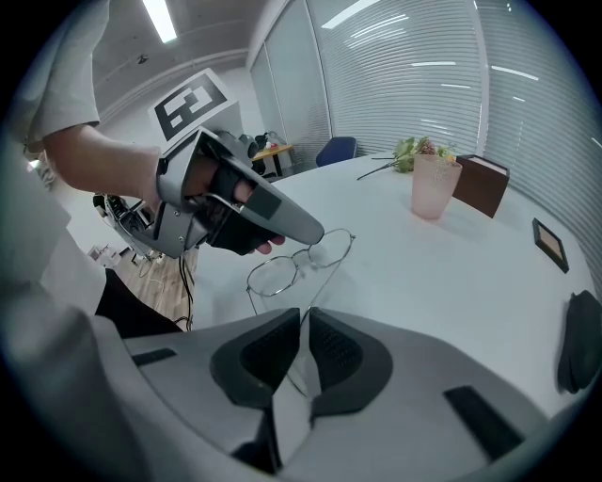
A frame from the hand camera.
### Is the spot at (368, 315) more remote from the camera than the spot at (413, 189)? Reply YES or NO.
NO

### Is the spot at (258, 201) more remote from the camera than the spot at (231, 254)? Reply YES or NO.
NO

### Is the spot at (278, 274) more remote from the camera than the spot at (204, 214)? Reply YES or NO.
YES

### Can you tell how far the spot at (304, 188) is from the camera? In cm, please.
38.2 centimetres

### Let me check the distance from the spot at (278, 274) to the spot at (368, 315). In cm, please.
11.2 centimetres

### what is distance between the spot at (231, 254) and the spot at (258, 201)
In cm, please.
16.4 centimetres

